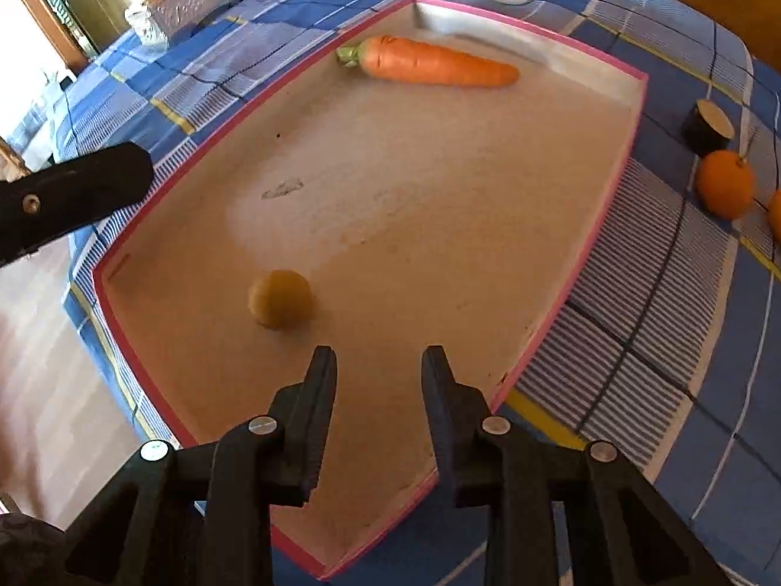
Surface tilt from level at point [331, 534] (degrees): 1°
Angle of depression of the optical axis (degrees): 65°
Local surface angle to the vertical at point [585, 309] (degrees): 90°
